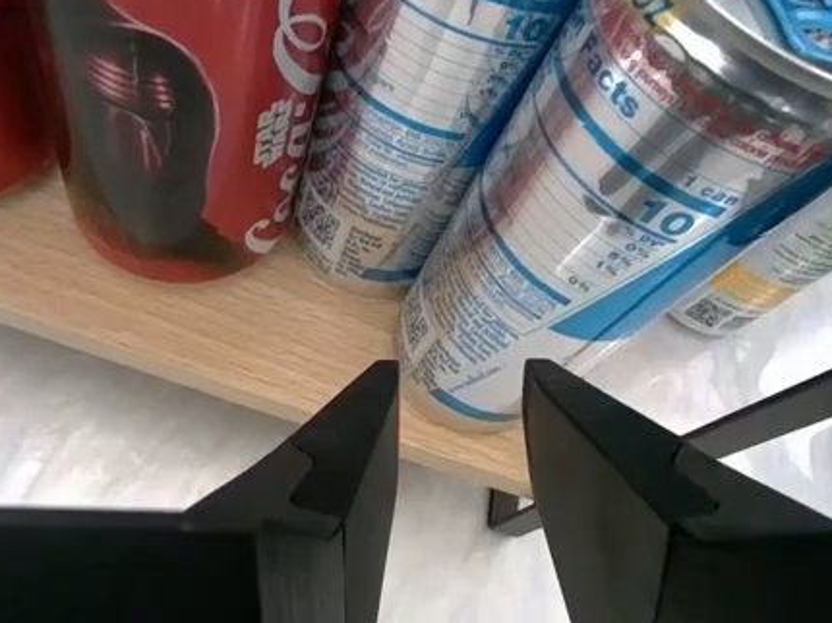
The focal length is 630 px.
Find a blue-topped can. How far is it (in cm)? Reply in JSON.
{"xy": [751, 55], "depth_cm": 8.3}
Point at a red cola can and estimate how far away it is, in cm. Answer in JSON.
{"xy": [188, 12], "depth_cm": 10.4}
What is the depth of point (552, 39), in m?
0.12
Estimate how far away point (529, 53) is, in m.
0.12
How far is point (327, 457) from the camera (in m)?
0.07
